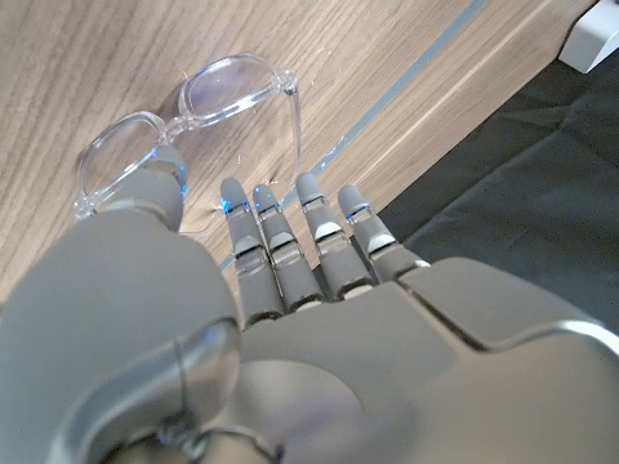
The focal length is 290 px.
Q: How much farther from the camera is pixel (x=29, y=245) than pixel (x=1, y=160)? No need to be exact.
A: roughly 45 millimetres
